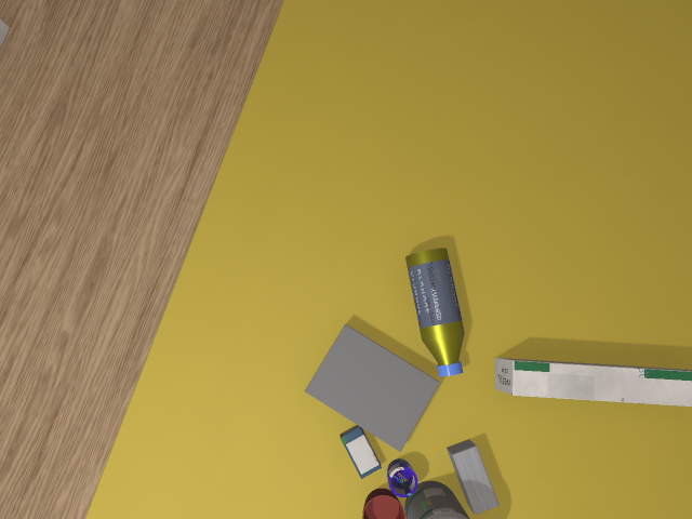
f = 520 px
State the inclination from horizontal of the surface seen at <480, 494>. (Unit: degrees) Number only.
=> 0
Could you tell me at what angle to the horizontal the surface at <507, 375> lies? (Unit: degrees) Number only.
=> 90
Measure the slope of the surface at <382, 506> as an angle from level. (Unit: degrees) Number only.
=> 0
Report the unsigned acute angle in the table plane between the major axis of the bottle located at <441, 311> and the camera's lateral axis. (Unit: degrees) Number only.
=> 80
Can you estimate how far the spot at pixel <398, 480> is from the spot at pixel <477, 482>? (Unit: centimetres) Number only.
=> 9.6
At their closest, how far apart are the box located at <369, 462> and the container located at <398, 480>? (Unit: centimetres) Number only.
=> 0.9
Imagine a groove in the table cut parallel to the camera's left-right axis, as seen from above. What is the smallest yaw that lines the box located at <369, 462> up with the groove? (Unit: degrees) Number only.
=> 62
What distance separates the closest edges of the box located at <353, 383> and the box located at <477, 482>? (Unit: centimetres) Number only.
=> 5.2
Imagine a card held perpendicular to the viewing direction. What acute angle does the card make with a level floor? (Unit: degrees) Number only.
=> 8
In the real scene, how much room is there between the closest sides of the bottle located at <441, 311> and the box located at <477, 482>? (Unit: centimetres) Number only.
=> 8.4
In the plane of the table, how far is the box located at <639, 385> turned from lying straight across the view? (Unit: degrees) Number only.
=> 3
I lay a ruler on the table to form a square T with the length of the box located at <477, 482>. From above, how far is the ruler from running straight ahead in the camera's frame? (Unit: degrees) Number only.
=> 70
